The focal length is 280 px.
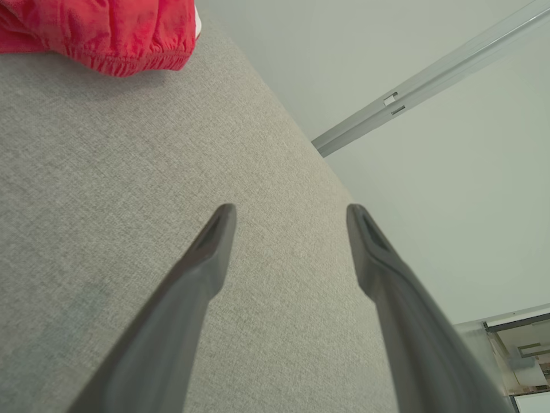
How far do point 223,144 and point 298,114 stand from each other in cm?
54.2

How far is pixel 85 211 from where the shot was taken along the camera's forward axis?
0.14 metres

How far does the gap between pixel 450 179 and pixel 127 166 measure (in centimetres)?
84.5

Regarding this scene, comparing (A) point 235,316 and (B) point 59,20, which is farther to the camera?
(A) point 235,316

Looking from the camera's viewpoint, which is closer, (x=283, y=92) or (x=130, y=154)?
(x=130, y=154)

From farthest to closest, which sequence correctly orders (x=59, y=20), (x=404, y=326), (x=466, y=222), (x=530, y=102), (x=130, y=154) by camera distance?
(x=466, y=222) → (x=530, y=102) → (x=130, y=154) → (x=59, y=20) → (x=404, y=326)

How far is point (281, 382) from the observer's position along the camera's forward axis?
196 millimetres

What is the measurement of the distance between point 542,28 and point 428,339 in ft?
2.66

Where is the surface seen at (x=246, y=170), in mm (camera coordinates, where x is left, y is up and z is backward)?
(26, 33, -257)

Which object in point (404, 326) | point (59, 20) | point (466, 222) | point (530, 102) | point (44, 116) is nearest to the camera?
point (404, 326)

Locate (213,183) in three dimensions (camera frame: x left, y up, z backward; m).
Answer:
(0.048, 0.018, -0.218)

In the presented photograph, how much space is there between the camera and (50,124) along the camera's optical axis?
0.15 m

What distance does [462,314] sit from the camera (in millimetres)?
1109

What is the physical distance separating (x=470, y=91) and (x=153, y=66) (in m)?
0.73

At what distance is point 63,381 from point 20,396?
0.048 ft

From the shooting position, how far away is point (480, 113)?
2.157 feet

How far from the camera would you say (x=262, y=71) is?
2.261 ft

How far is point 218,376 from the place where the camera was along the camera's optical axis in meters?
0.17

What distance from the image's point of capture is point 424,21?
0.56 metres

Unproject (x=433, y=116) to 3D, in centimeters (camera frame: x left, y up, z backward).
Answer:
(-40.1, 22.8, -68.5)

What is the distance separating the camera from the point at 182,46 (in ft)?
0.60

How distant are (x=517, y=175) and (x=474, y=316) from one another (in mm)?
644

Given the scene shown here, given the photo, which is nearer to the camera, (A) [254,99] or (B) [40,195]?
(B) [40,195]
